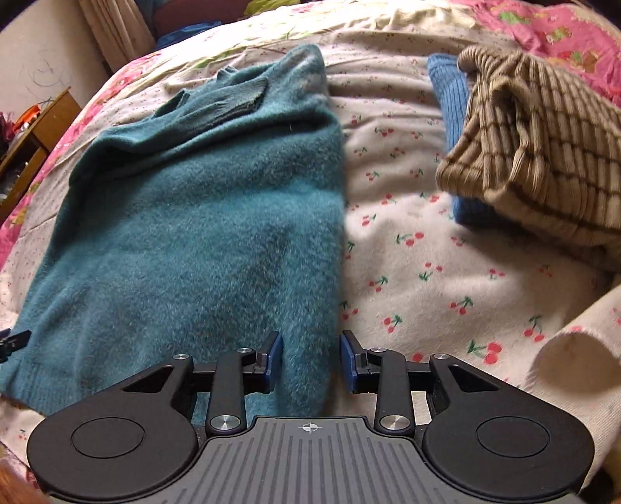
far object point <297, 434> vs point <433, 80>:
point <433, 80>
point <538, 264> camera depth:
5.5 inches
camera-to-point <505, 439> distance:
1.7 inches
